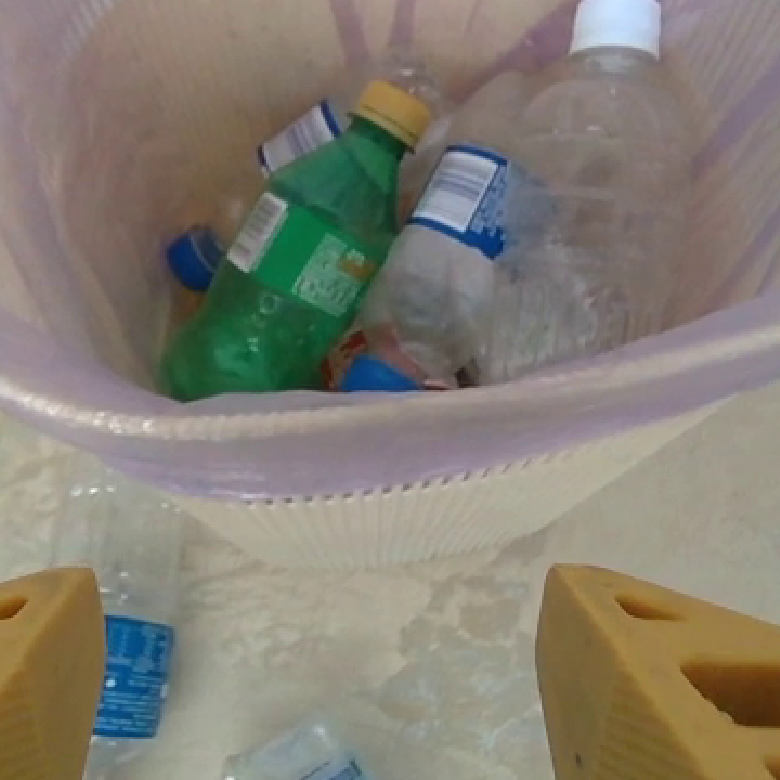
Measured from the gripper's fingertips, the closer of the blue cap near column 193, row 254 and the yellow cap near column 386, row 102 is the yellow cap.
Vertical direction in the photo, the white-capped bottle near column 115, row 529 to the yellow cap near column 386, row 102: up.
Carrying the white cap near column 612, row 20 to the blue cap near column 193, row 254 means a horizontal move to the left in the frame.
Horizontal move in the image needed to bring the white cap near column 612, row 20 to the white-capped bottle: left.
